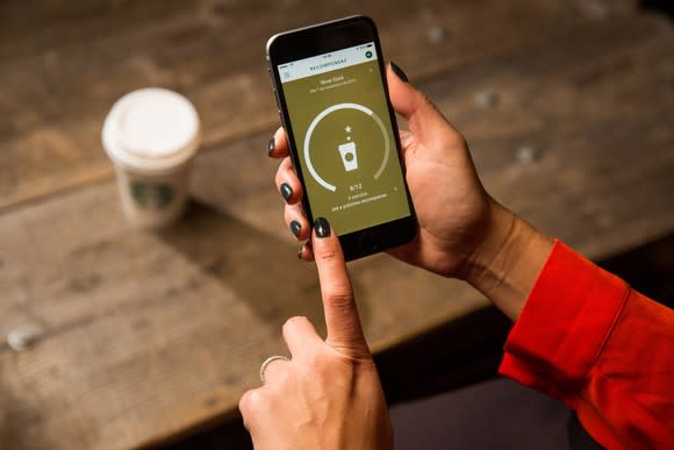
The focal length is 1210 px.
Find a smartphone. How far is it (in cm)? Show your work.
Location: (343, 133)
Opposite edges: (313, 26), (378, 251)
Size in the image = sqrt((378 - 313)^2 + (251 - 26)^2) = 234 px
Real size: about 14.4 cm
Distance = focal length * real size / size in the image = 1210 * 14.4 / 234 = 74.5 cm
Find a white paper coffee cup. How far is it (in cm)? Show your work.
Location: (152, 154)
Opposite edges: (151, 87), (152, 227)
Size in the image = sqrt((152 - 151)^2 + (227 - 87)^2) = 140 px
Real size: about 9.4 cm
Distance = focal length * real size / size in the image = 1210 * 9.4 / 140 = 81.2 cm
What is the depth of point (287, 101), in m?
0.73
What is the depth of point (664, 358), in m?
0.72
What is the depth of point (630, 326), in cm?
72.6
